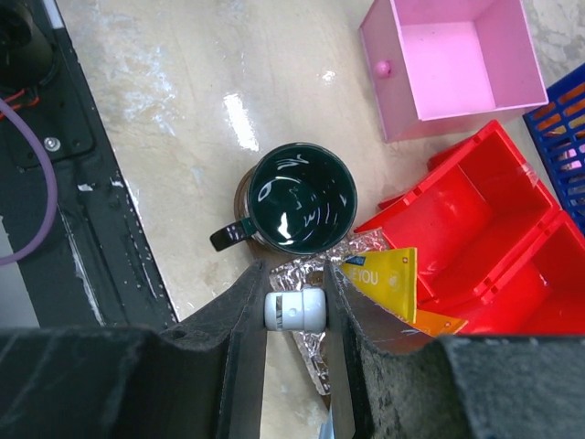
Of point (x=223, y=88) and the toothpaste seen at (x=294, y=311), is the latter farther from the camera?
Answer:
No
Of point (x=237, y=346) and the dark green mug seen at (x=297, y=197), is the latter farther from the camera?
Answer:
Yes
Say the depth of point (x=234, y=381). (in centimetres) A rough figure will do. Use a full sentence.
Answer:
Along the camera's viewing axis, point (x=234, y=381) is 7 centimetres out.
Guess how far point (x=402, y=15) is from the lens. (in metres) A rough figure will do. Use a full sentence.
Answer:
Point (x=402, y=15) lies at roughly 0.42 metres from the camera.
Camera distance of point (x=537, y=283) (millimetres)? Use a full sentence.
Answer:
The distance between the lens and point (x=537, y=283) is 444 millimetres.
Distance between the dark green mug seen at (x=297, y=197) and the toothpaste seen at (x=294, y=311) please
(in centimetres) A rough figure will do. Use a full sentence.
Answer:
The 3D distance between the dark green mug seen at (x=297, y=197) and the toothpaste seen at (x=294, y=311) comes to 24 centimetres.
